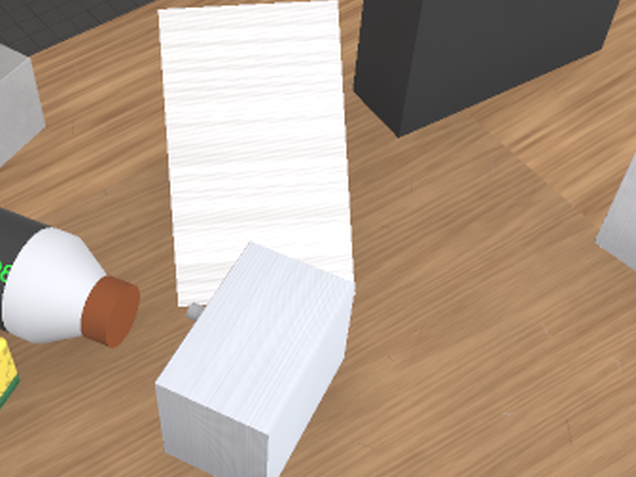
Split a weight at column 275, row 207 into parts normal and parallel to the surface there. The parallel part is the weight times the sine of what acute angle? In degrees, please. 39°
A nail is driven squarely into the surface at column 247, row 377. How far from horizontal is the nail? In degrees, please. 90°
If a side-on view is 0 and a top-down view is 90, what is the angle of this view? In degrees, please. 49°
